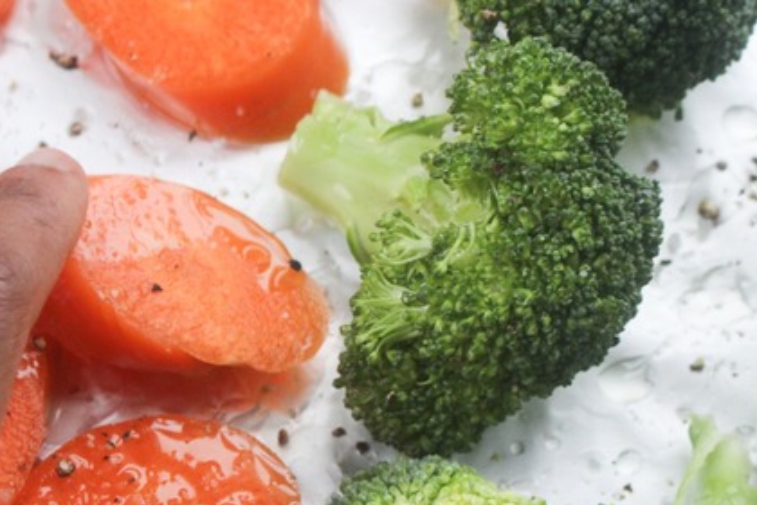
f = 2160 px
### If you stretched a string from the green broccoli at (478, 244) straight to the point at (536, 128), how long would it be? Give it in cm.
It's about 1.9 centimeters.

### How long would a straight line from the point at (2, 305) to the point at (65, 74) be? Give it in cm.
~8.1 centimeters

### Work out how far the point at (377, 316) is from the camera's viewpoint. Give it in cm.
32.0 centimeters from the camera.

